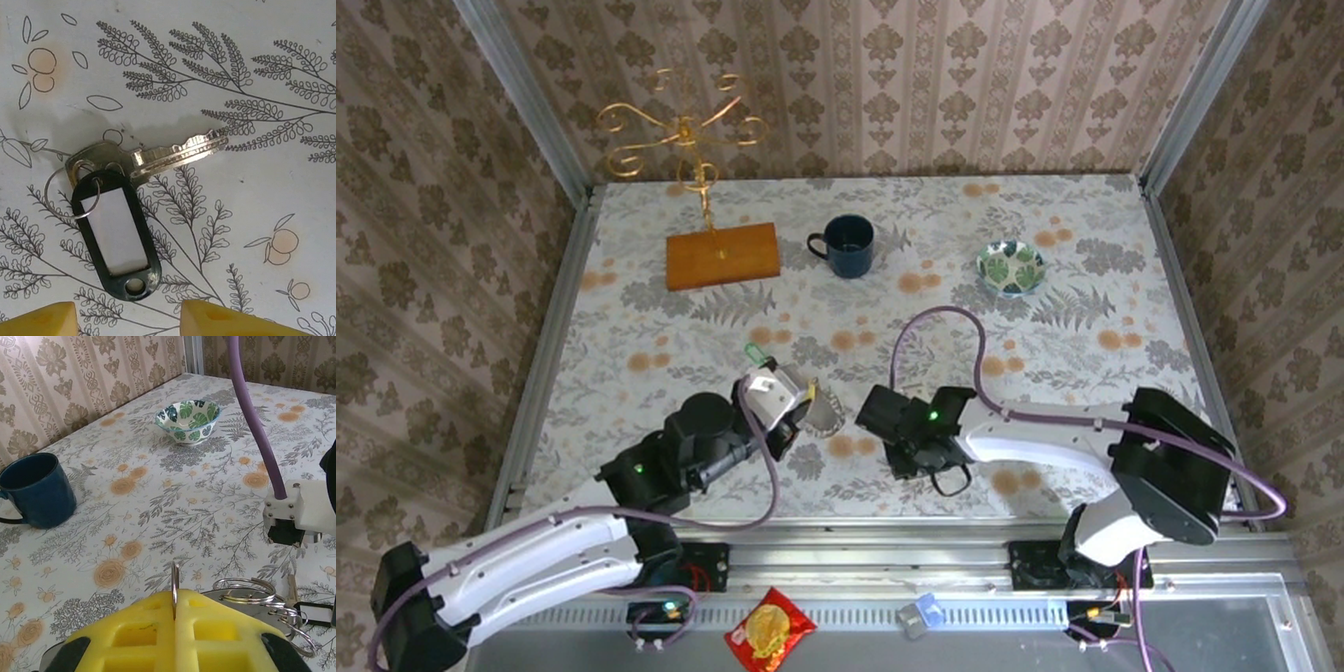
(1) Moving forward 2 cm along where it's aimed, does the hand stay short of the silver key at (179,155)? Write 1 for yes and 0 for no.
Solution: 1
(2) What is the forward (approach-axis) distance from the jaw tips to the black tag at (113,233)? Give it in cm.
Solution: 2.7 cm
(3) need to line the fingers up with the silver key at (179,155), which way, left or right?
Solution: right
